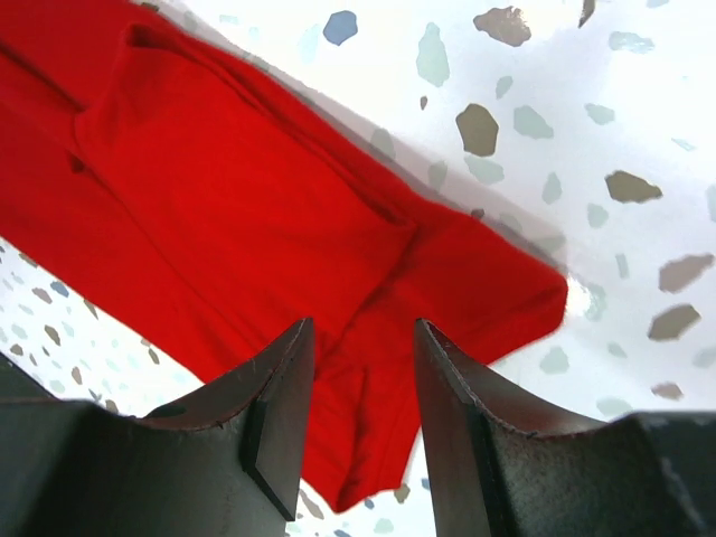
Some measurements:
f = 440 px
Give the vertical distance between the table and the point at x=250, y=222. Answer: 2.2 cm
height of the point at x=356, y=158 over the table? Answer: 1.8 cm
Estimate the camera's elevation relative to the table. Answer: 18.9 cm
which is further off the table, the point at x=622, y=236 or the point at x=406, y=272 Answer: the point at x=406, y=272
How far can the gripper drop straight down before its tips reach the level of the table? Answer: 7.1 cm
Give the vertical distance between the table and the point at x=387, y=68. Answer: 0.0 cm
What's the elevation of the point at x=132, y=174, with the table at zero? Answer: 1.6 cm
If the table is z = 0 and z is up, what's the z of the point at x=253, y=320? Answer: 1.6 cm
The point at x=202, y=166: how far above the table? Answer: 1.6 cm
